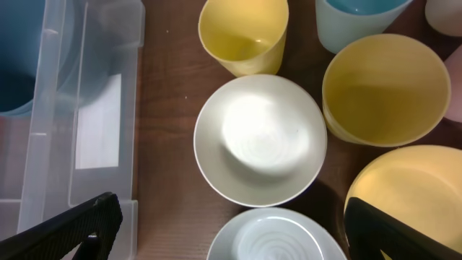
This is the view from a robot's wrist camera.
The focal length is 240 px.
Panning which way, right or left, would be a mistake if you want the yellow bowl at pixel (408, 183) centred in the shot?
left
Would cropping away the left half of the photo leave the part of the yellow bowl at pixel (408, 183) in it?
yes
